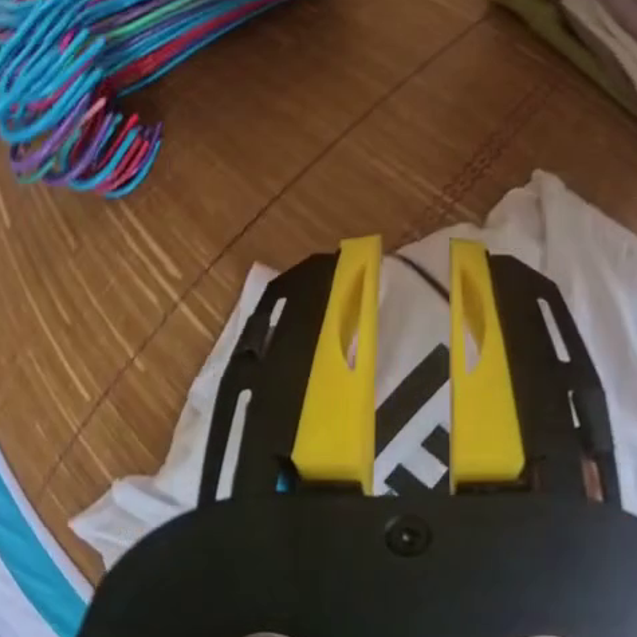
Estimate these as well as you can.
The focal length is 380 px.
Input: How far away does the point at (546,152) sit from the point where this was shot?
Output: 22.1 centimetres from the camera.
Input: how about the point at (427,201), is it farther than 10 centimetres from the camera
Output: Yes.
Input: How much distance separates the camera from the point at (596,258)?
Output: The point at (596,258) sits about 19.3 centimetres away.
Input: Find the depth of the point at (220,158).
Output: Roughly 26.4 centimetres.
